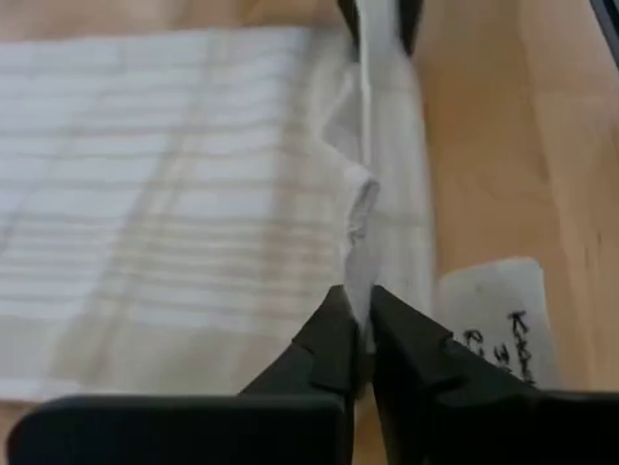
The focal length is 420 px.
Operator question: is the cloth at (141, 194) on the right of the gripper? No.
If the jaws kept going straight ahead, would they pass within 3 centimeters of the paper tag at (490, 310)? No.
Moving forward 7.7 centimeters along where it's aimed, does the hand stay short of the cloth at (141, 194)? Yes.
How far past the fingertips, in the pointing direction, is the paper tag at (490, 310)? 2.8 centimeters.
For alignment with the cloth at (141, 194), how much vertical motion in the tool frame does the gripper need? Up: 0.6 centimeters.
